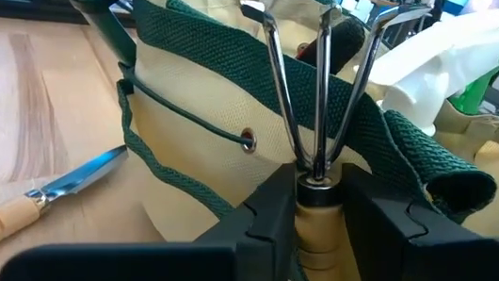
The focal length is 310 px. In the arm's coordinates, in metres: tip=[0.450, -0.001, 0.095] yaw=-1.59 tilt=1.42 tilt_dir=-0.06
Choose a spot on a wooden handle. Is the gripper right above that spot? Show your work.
Wooden handle: at (17, 213)
Spot straight below the gripper: (325, 178)
Error right in the image ≈ -0.140 m
Error up in the image ≈ 0.030 m (measured parallel to the ground, though from here the point appears below the landing spot)
Image right, in the arm's axes = (cos(yaw), sin(yaw)) = (cos(-1.59), sin(-1.59)) = (-0.019, -1.000)
Image up, in the arm's axes = (-sin(yaw), cos(yaw)) = (1.000, -0.019)
Move = error right × image right + error up × image up = -0.140 × (-0.019, -1.000) + 0.030 × (1.000, -0.019) = (0.033, 0.139) m
Goal = tip + move = (0.450, -0.001) + (0.033, 0.139) = (0.483, 0.138) m
Length of the move = √(0.033² + 0.139²) = 0.143 m
Lined up (within 0.02 m)? 0.143 ≥ 0.02, so no
